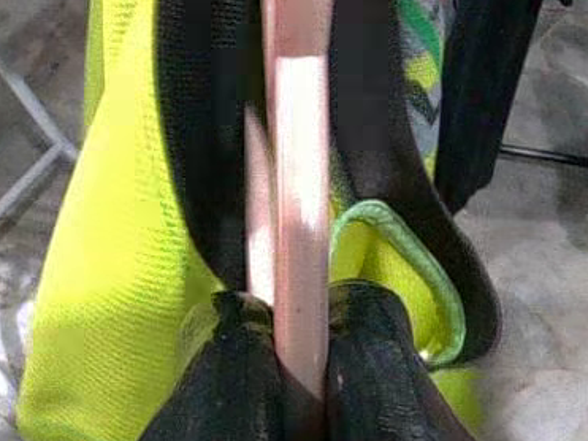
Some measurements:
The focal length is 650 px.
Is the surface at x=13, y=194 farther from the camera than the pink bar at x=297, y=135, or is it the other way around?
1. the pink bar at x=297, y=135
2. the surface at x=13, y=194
2. the surface at x=13, y=194
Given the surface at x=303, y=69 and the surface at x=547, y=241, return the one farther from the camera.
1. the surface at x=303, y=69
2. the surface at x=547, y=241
2. the surface at x=547, y=241
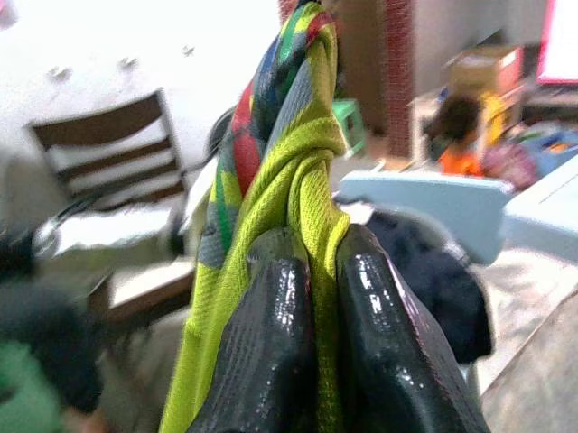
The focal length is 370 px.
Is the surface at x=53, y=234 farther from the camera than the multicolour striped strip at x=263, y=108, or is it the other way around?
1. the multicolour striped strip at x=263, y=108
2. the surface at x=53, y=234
2. the surface at x=53, y=234
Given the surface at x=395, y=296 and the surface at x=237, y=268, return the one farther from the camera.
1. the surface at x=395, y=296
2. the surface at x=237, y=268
2. the surface at x=237, y=268
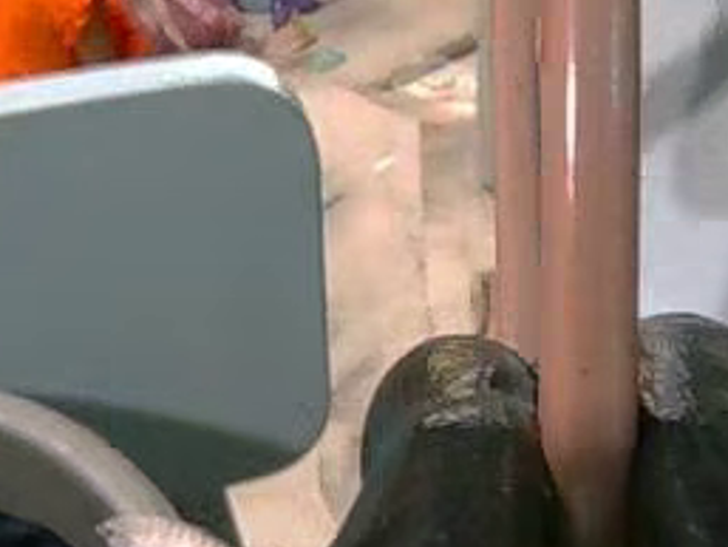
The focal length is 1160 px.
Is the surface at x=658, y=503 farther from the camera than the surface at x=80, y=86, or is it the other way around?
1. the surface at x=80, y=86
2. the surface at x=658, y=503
1. the surface at x=80, y=86
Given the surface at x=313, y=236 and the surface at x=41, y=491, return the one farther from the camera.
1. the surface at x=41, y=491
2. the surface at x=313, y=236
2. the surface at x=313, y=236
